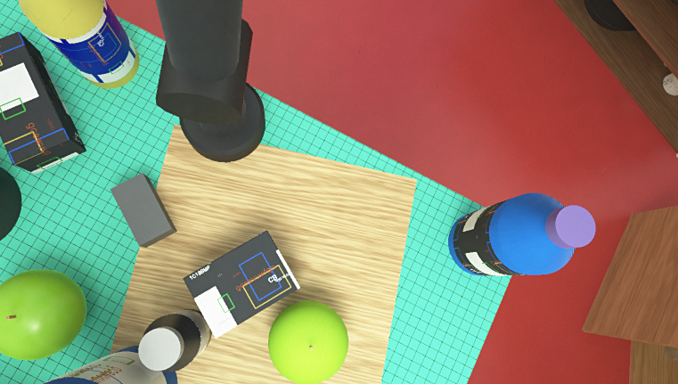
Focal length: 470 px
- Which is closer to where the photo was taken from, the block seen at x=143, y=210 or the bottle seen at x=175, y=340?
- the bottle
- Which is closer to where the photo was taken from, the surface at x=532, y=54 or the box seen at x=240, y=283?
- the box seen at x=240, y=283
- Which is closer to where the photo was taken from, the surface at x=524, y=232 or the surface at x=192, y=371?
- the surface at x=524, y=232
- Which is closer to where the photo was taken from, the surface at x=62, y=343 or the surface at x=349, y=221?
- the surface at x=62, y=343
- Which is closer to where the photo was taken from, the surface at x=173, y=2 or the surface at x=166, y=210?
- the surface at x=173, y=2
